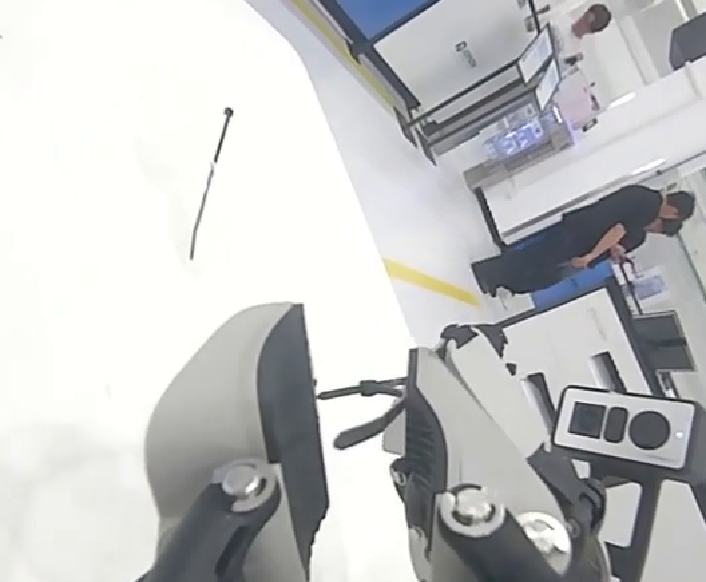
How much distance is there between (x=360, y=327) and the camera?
1.763 feet

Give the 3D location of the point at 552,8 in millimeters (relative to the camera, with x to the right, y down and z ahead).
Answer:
(1369, -1906, 4308)

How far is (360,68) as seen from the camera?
330.1 cm

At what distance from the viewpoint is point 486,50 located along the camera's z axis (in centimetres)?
371.5

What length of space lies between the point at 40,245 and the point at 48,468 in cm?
9.9

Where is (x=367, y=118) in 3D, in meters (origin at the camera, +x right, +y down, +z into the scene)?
(0.074, -0.840, 3.088)

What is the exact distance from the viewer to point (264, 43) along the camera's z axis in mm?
611

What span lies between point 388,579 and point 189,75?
1.256 feet

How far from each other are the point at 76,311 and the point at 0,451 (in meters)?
0.08

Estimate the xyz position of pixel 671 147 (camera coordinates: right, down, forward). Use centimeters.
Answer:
(174.0, -76.9, 335.4)

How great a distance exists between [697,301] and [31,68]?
5136 millimetres

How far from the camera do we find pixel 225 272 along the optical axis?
15.27 inches

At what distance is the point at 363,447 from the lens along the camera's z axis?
1.483 ft

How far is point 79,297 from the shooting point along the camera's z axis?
0.27 metres

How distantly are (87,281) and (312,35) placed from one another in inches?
105.95

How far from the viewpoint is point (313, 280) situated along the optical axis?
0.50 metres

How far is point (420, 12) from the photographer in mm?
3228
